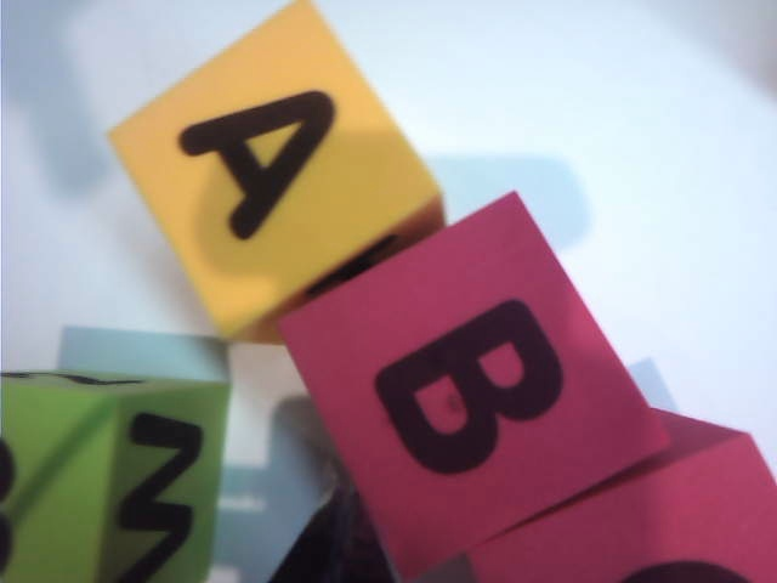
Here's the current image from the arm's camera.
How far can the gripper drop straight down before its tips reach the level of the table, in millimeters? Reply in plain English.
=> The drop is 52 mm.
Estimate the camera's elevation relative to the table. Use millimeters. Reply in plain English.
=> The camera is at 150 mm.
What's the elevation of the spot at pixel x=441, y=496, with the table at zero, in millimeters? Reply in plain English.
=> Its height is 56 mm.
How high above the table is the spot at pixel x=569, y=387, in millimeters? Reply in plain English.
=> It's 55 mm up.
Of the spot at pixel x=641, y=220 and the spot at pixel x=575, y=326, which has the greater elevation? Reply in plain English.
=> The spot at pixel x=575, y=326 is higher.
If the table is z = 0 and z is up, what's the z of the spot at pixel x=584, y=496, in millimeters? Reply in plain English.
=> It's 53 mm up.
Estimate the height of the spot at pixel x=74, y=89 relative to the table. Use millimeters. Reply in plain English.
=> Its height is 0 mm.
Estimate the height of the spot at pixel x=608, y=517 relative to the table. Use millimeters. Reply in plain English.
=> Its height is 54 mm.
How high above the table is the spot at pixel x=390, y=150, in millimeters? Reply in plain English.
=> It's 50 mm up.
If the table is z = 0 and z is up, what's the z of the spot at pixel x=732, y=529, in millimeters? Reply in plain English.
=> Its height is 54 mm.
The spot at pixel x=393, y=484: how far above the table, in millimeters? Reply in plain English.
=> Its height is 56 mm.
